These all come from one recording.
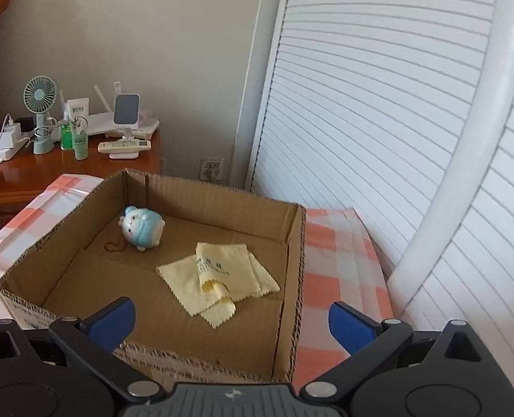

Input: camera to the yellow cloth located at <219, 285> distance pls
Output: Approx. 294 millimeters
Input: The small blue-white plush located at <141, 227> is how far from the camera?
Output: Approx. 320 millimeters
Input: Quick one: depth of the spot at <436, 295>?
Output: Approx. 318 millimeters
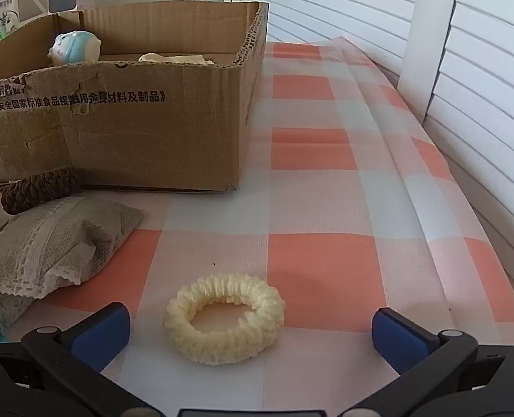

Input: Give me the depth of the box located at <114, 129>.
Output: Approx. 184 millimeters
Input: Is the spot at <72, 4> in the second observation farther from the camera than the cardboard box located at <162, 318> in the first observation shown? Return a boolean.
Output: True
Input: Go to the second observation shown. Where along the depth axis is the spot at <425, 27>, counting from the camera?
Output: Approx. 317 millimeters
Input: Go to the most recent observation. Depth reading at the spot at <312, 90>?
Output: Approx. 334 millimeters
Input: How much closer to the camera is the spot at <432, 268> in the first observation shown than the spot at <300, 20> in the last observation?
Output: 288 millimeters
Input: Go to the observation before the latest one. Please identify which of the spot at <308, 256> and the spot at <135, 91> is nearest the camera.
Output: The spot at <308, 256>
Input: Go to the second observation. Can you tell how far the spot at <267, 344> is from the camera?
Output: Approx. 135 millimeters
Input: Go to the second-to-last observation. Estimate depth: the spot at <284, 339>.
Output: Approx. 241 millimeters
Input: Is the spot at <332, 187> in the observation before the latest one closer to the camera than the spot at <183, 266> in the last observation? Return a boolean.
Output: False
